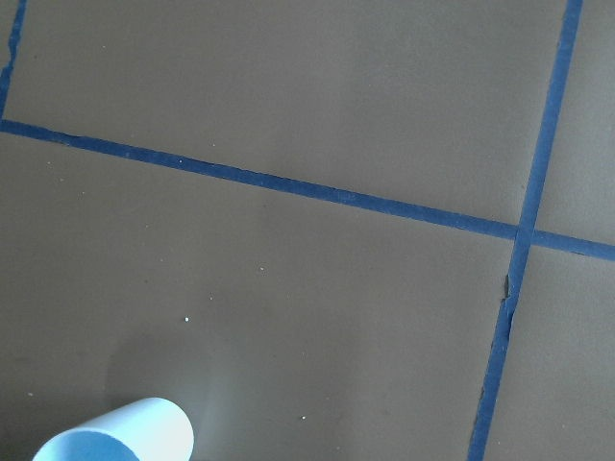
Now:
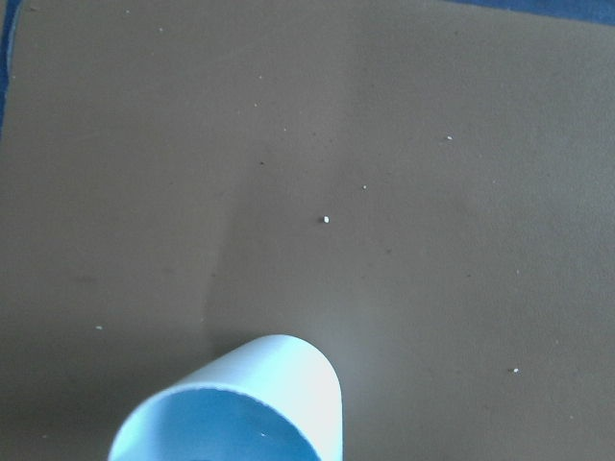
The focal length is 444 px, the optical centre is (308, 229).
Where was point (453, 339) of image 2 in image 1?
[265, 397]
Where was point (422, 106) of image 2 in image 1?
[245, 248]
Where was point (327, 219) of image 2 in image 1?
[187, 319]
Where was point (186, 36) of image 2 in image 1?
[100, 198]
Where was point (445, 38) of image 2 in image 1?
[258, 209]
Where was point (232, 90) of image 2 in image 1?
[128, 234]
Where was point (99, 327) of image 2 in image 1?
[30, 393]
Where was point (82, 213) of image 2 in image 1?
[22, 312]
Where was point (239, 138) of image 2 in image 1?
[132, 265]
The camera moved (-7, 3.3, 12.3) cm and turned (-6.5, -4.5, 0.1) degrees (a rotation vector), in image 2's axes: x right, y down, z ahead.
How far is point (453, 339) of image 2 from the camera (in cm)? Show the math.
In image 1: (265, 397)
Lens distortion: small
Without the rotation = (265, 397) rotated by (6.5, 4.5, -0.1) degrees = (301, 341)
Disparity in x = 301 - 453 = -152 px
Pixels from centre = 301 - 308 = -7 px
Depth = (focal length * move right - pixels from centre * move ahead) / disparity = (444 * (-7) - (-7) * 12.3) / (-152) = (-3108 - (-86.1)) / (-152) = -3021.9 / (-152) = 19.9 cm
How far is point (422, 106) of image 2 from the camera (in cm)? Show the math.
In image 1: (245, 248)
Lens distortion: small
Without the rotation = (245, 248) rotated by (6.5, 4.5, -0.1) degrees = (280, 198)
Disparity in x = 280 - 422 = -142 px
Pixels from centre = 280 - 308 = -28 px
Depth = (focal length * move right - pixels from centre * move ahead) / disparity = (444 * (-7) - (-28) * 12.3) / (-142) = (-3108 - (-344.4)) / (-142) = -2763.6 / (-142) = 19.5 cm
